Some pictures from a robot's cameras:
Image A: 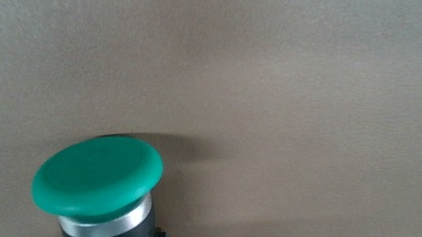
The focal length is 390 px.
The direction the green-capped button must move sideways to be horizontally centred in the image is right.
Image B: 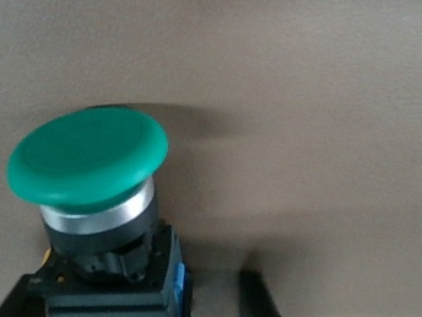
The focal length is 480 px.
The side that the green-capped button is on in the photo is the left.
